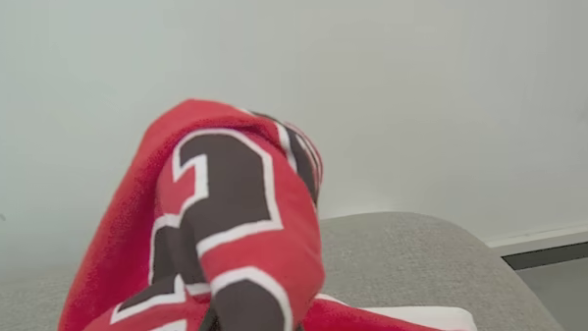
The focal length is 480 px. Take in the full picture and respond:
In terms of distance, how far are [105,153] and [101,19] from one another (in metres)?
0.150

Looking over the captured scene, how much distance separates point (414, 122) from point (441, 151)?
6.4 centimetres

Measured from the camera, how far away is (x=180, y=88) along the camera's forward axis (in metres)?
0.529

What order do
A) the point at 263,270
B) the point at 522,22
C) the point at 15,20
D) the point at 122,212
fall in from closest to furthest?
the point at 263,270 < the point at 122,212 < the point at 15,20 < the point at 522,22

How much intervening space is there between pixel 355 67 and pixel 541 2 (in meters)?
0.206

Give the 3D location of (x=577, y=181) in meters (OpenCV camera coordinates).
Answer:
(0.407, 0.024, 0.728)

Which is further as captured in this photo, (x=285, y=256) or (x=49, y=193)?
(x=49, y=193)

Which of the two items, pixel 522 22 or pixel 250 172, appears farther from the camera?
pixel 522 22

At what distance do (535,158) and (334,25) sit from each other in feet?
1.161

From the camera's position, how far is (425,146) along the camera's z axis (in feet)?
2.100

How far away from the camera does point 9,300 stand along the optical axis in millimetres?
322

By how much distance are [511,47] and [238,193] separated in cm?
56.7

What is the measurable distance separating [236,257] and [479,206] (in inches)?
27.28

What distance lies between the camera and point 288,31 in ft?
1.711

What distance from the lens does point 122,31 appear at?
0.486 m

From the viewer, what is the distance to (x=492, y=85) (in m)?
0.609

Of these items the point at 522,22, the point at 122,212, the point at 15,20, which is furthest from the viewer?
the point at 522,22

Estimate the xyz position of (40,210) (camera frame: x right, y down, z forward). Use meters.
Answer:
(-0.310, 0.054, 0.571)

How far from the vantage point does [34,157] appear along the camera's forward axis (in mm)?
534

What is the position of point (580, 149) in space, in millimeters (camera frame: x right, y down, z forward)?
(389, -19, 695)

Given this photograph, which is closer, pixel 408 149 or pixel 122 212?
pixel 122 212

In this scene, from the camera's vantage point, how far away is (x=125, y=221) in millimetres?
126

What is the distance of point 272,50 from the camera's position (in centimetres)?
52.8
